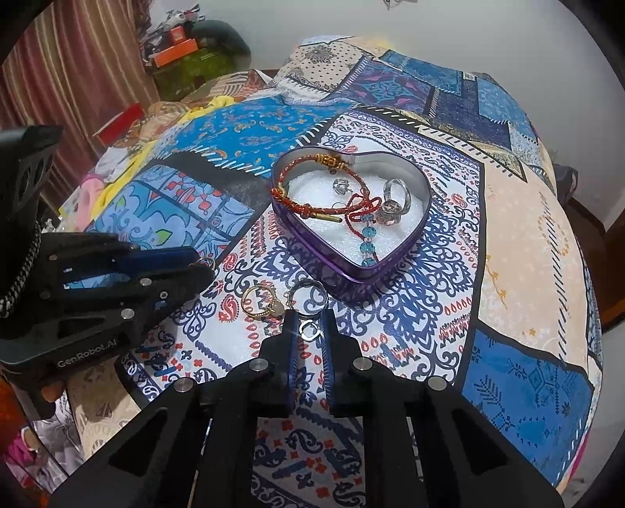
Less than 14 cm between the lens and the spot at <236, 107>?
No.

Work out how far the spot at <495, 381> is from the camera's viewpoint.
8.7 cm.

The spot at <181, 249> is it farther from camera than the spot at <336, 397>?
Yes.

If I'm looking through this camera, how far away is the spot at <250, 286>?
13.6 cm.

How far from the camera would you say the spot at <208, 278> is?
14.9 cm.

